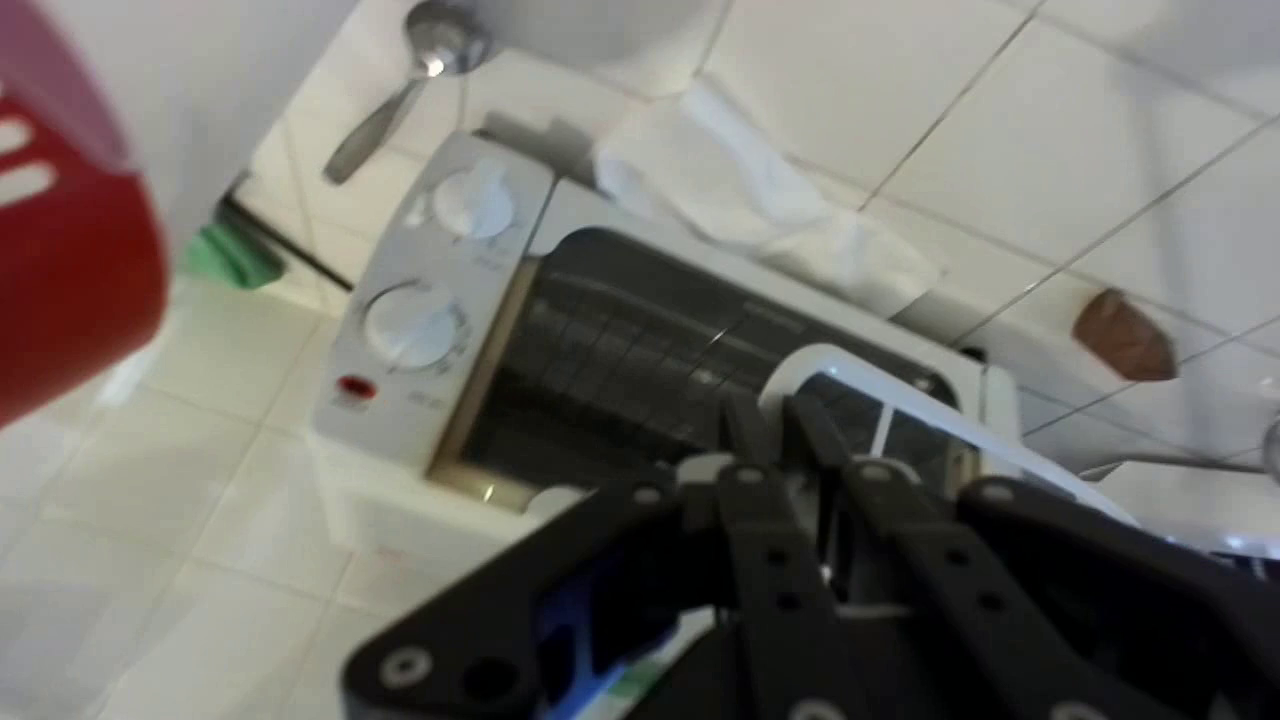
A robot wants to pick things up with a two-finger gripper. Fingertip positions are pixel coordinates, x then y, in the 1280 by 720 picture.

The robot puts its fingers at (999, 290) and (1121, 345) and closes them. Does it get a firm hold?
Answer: No

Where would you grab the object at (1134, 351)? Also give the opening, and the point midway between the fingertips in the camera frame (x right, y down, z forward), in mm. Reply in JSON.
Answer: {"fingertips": [[1062, 306], [1188, 366]], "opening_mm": 88, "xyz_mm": [272, -14, 413]}

